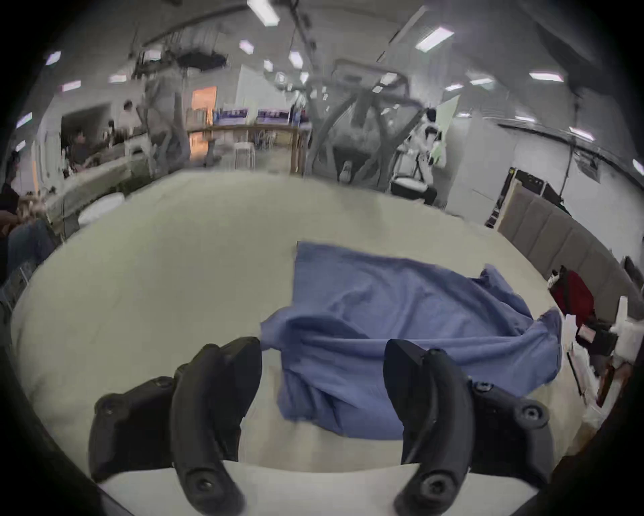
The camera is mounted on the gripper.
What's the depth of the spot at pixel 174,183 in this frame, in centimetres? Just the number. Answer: 64.6
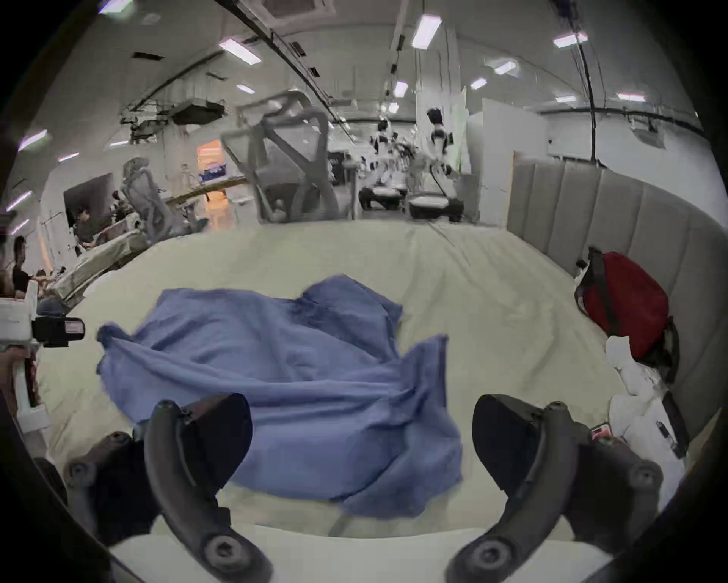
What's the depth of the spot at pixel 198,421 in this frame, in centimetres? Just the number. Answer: 5.0
